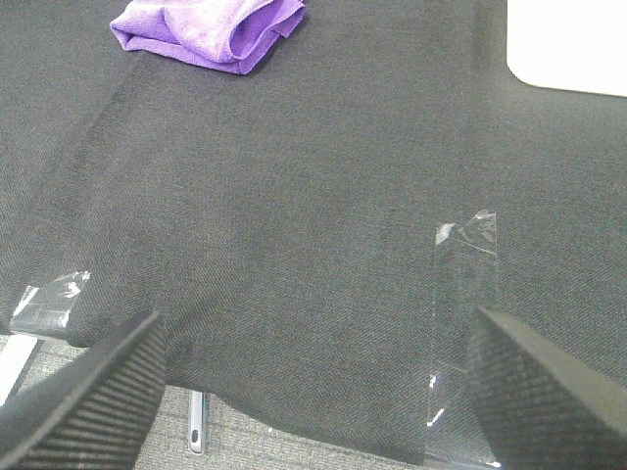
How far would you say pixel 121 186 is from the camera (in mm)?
417

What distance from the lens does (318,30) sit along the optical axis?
52.3 centimetres

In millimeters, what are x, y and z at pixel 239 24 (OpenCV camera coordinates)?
(-71, -185, 473)

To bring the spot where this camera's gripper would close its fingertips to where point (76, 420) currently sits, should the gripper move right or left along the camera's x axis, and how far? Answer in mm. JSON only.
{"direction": "left", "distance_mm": 38}

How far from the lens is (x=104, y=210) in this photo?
1.327ft

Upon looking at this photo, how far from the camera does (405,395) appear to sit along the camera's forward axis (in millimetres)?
315

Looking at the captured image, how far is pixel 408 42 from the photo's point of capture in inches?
19.92

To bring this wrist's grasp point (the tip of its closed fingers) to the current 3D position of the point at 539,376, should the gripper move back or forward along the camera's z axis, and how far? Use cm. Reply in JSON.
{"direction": "back", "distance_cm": 3.2}

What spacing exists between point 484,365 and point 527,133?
1.215 feet

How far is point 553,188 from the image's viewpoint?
39.9 centimetres

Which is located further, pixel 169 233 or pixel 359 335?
pixel 169 233

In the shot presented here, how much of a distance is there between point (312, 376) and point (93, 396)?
0.831 feet

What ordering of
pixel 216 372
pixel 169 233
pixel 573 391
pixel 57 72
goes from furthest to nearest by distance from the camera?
1. pixel 57 72
2. pixel 169 233
3. pixel 216 372
4. pixel 573 391

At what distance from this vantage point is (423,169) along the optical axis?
41.4 cm

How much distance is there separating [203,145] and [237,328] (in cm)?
17.8

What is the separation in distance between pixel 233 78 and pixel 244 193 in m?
0.143

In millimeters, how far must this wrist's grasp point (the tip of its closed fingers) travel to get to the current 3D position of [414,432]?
217

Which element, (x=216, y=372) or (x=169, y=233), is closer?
(x=216, y=372)

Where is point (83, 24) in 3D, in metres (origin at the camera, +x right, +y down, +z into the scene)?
(-0.252, -0.212, 0.542)

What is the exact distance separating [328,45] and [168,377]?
0.355m

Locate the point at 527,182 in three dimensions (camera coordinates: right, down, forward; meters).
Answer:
(0.174, -0.029, 0.402)

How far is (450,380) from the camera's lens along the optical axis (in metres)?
0.319

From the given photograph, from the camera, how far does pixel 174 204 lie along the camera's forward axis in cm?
40.5

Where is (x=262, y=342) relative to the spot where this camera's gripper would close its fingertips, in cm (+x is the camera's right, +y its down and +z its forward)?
(-3.6, 5.4, 21.7)

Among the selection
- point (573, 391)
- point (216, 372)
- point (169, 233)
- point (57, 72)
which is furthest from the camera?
point (57, 72)

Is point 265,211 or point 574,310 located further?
point 265,211

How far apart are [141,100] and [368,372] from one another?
331 millimetres
